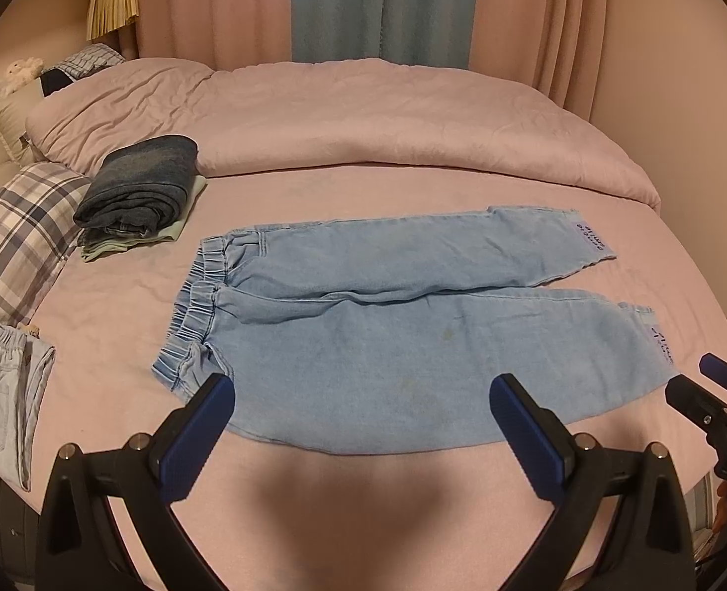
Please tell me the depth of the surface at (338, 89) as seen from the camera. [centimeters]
approx. 68.5 centimeters
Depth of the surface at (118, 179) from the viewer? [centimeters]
approx. 33.0 centimeters
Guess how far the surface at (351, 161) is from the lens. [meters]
approx. 0.528 meters
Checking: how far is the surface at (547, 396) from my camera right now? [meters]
approx. 0.264 meters
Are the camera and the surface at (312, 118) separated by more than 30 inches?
no
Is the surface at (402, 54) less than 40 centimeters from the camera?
no
